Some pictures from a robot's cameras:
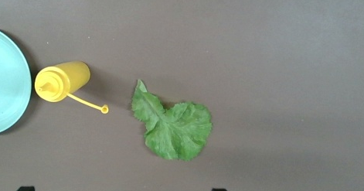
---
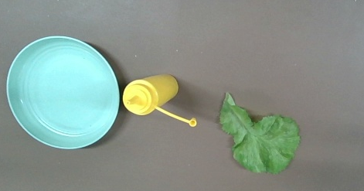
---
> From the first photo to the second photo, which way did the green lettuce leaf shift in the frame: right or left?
right
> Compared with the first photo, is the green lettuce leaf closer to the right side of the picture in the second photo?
yes
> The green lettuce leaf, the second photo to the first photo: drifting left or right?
left
